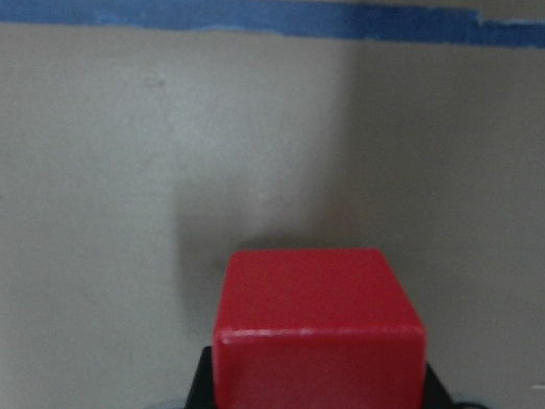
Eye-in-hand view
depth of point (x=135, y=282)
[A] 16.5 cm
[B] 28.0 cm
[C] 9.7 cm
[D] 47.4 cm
[A]
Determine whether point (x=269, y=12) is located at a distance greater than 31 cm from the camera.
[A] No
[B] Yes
[A]
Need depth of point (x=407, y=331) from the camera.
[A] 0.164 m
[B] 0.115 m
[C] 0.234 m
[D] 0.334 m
[B]
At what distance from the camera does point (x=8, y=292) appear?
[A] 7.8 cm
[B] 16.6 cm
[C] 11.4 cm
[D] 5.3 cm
[B]
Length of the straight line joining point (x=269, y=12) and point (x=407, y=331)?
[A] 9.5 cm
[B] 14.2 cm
[A]
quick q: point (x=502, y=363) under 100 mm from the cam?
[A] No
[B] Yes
[A]
